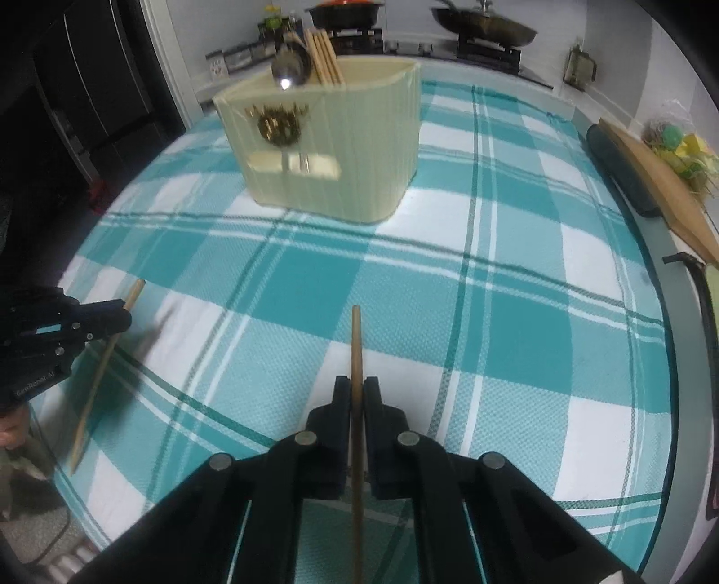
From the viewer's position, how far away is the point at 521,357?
16.4cm

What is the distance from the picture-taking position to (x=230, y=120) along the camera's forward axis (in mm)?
173

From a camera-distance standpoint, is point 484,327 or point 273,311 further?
point 273,311

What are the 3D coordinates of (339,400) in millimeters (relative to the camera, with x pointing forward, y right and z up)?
(102, -6, -35)

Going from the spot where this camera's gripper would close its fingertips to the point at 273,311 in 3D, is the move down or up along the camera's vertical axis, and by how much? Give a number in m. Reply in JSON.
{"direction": "up", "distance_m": 0.036}

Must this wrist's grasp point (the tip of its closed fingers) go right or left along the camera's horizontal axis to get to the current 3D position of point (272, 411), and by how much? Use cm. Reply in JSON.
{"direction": "left", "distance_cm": 5.4}

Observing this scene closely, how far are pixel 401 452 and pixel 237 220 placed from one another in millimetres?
262

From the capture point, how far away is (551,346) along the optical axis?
16.4 centimetres

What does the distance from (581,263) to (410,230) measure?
0.567 feet

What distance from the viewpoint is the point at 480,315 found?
0.599 feet

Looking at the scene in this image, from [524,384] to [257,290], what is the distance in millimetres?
208

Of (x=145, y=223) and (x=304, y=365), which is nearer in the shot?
(x=304, y=365)

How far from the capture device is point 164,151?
42.0 cm

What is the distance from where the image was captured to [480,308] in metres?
0.18

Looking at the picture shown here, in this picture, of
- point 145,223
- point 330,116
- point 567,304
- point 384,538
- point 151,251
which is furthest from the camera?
point 145,223

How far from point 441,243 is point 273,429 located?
0.617 feet

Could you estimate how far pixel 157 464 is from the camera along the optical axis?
144mm

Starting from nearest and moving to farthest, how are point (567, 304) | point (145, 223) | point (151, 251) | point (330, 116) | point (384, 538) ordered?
1. point (384, 538)
2. point (330, 116)
3. point (567, 304)
4. point (151, 251)
5. point (145, 223)

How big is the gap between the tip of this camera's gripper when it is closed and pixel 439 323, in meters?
0.08

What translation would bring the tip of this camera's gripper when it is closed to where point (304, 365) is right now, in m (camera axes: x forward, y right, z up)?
(0.048, -0.034, 0.000)

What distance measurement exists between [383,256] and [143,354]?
22.8 centimetres

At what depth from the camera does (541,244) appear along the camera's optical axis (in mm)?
207

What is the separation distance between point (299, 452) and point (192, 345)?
0.16 meters

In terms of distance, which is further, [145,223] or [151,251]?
[145,223]

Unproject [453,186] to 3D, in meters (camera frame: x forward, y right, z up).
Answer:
(0.250, 0.101, 0.128)

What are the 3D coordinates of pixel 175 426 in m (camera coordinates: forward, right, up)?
(0.159, -0.132, -0.085)

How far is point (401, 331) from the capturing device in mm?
183
